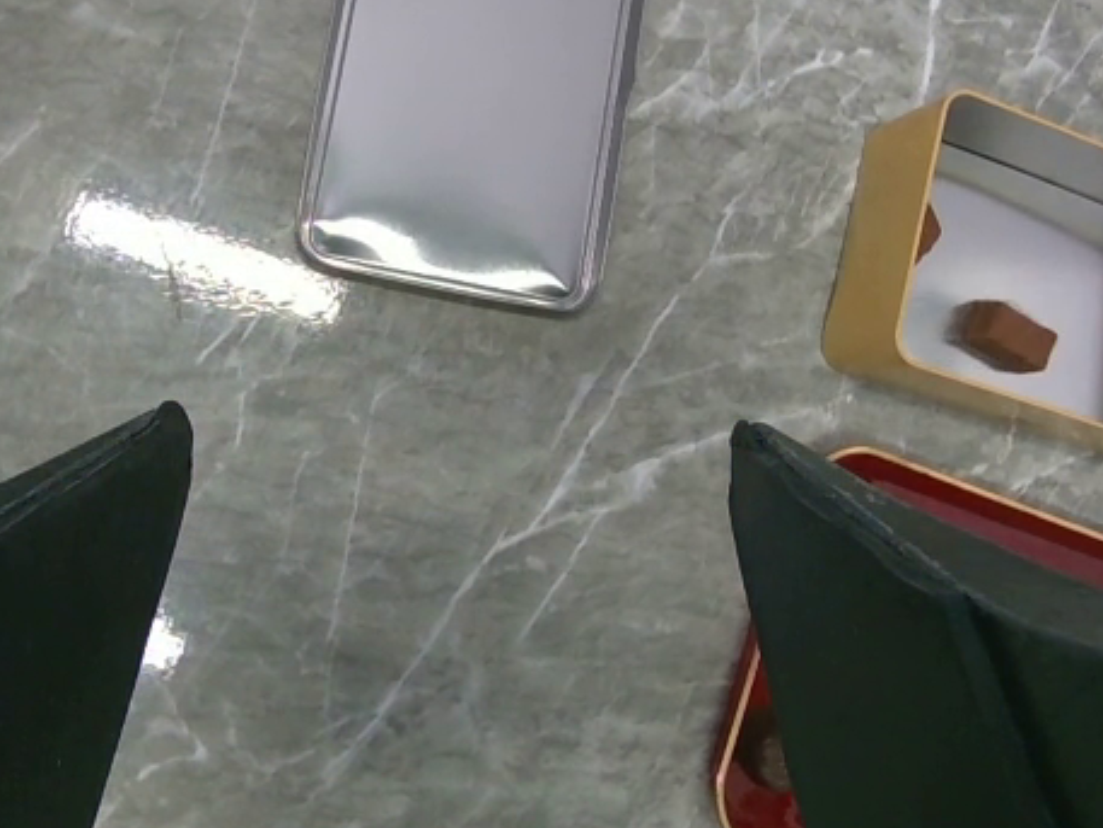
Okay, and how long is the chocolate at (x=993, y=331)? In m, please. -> 0.043 m
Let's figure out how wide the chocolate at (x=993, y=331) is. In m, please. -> 0.026 m
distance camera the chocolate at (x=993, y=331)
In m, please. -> 0.405 m
